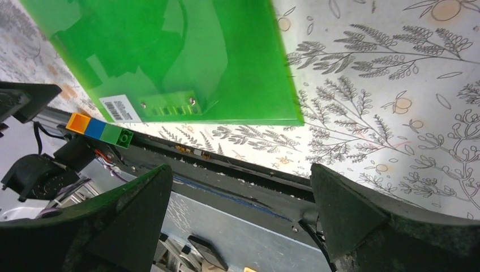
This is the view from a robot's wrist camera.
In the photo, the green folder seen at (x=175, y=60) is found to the left of the gripper.
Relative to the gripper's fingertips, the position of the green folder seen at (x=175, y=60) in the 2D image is higher.
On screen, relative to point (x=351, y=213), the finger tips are higher.
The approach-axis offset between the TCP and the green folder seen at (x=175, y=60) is 0.132 m.
